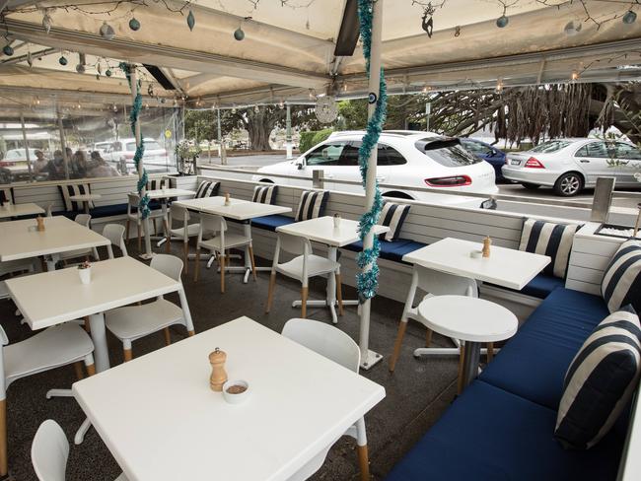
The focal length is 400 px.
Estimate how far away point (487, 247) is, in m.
2.691
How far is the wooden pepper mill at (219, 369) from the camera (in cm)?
131.2
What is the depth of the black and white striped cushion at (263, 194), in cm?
560.2
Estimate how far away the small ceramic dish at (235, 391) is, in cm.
128.2
